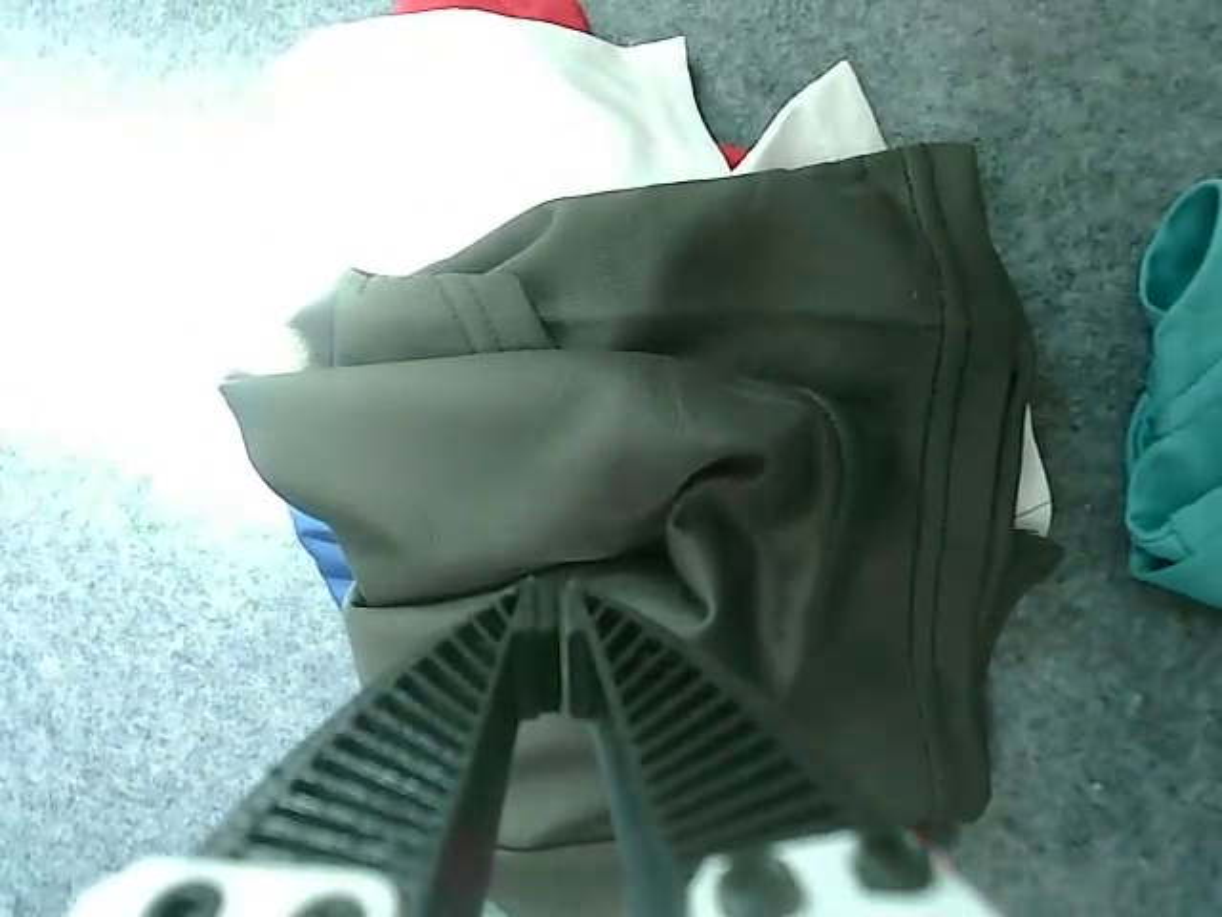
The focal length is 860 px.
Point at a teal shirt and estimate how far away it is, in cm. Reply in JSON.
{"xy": [1173, 516], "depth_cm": 23.3}
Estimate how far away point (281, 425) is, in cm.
19.3
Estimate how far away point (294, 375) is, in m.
0.195
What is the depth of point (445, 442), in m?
0.193
